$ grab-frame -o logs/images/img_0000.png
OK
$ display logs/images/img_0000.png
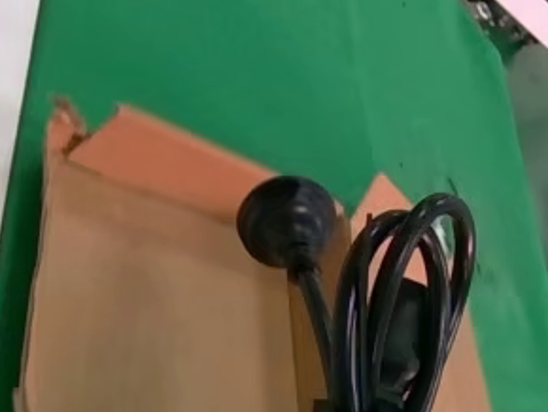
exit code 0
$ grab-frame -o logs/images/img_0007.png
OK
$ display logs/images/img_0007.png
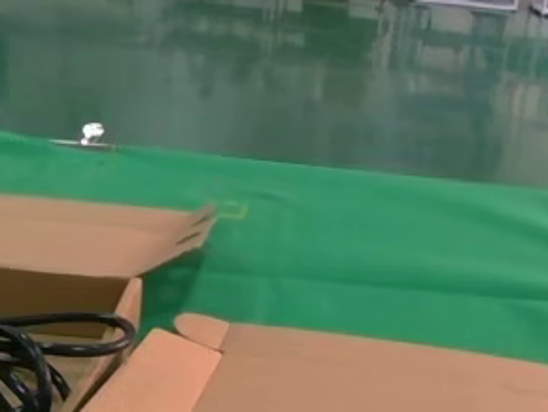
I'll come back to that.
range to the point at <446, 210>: 30.5 inches.
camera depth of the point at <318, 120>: 127.9 inches.
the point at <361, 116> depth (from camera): 131.3 inches.
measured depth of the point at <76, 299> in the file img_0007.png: 20.3 inches.
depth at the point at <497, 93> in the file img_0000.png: 35.9 inches.
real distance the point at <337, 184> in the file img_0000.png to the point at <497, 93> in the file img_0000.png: 17.0 inches.
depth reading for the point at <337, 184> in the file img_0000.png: 22.5 inches.
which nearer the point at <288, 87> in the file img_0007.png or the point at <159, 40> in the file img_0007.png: The point at <288, 87> in the file img_0007.png.
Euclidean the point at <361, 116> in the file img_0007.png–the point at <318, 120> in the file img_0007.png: 8.8 inches.
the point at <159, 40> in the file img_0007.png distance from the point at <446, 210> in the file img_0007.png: 141.5 inches.
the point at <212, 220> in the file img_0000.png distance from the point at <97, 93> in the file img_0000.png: 4.0 inches.
